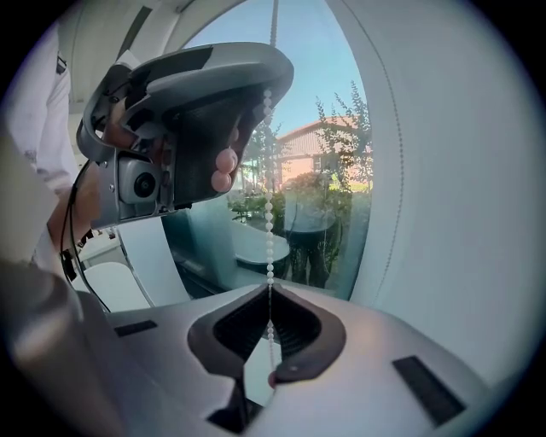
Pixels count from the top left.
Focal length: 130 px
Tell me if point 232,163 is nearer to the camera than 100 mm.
Yes.
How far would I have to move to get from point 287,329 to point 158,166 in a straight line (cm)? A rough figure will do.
16 cm.
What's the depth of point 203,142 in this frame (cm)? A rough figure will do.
8 cm.
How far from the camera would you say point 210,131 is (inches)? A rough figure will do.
3 in.
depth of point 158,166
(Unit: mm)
75 mm.
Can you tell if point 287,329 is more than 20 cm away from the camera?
No.
